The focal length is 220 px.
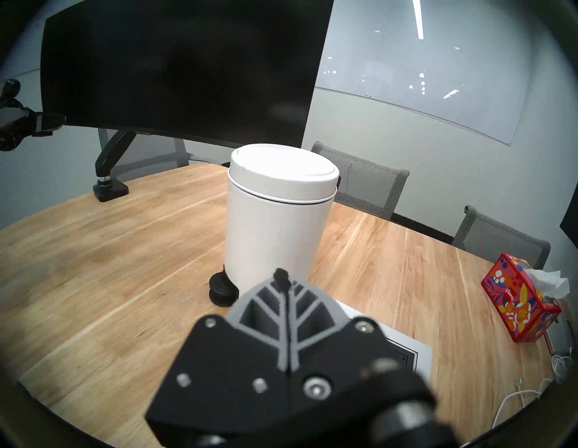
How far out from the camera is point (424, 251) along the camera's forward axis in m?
0.687

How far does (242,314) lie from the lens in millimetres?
79

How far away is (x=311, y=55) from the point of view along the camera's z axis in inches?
15.74

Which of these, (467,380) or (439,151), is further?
(439,151)

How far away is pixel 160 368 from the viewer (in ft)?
0.910

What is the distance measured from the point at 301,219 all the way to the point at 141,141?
1.126m

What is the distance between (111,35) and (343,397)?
70.8cm

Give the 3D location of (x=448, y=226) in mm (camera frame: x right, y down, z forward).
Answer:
(1750, 81, 2186)

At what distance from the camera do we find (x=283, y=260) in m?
0.334

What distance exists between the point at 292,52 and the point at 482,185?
2.435 m

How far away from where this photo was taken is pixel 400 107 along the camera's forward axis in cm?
203.1

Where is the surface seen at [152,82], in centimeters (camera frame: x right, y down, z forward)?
(-30.6, -31.3, 44.5)

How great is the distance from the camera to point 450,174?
6.615ft

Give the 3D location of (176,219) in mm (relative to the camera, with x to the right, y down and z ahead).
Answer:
(-308, 2, 600)

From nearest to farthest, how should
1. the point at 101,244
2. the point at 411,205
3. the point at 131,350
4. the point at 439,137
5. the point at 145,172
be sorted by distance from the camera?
the point at 131,350
the point at 101,244
the point at 145,172
the point at 439,137
the point at 411,205

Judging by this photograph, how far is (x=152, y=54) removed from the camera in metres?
0.410

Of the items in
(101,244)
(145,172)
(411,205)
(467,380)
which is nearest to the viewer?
(467,380)

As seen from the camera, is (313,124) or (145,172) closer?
(145,172)

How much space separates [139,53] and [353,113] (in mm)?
2275

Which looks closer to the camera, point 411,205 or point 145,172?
point 145,172

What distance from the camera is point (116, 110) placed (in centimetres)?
48.3

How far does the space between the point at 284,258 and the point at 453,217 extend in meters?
2.525

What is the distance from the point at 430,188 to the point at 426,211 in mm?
259
